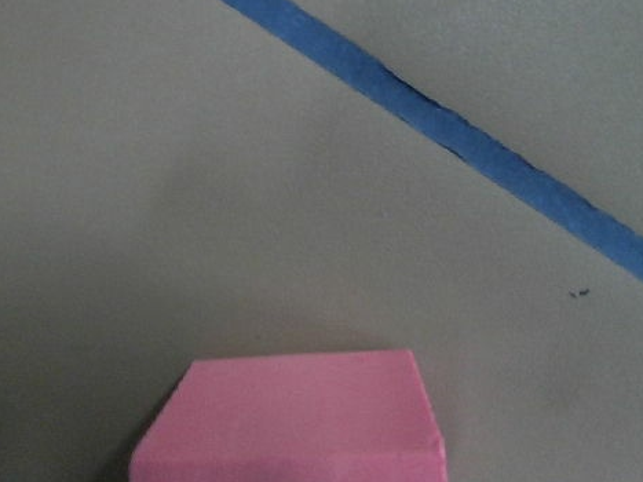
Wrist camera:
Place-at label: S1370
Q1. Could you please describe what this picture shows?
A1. A pink block-like object with sloping sides sits at the bottom edge of a plain greyish surface, with a strip of blue tape running diagonally across the upper right.

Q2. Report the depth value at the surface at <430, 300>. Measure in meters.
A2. It's roughly 0.182 m from the lens.

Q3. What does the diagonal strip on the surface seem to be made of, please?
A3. Paper-like adhesive tape

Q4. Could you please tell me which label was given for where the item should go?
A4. The label given is S1370.

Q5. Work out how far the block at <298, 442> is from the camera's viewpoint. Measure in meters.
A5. I'd estimate 0.133 m.

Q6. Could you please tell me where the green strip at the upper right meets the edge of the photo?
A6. The strip at the upper right is blue, not green, and it meets the top and right edges.

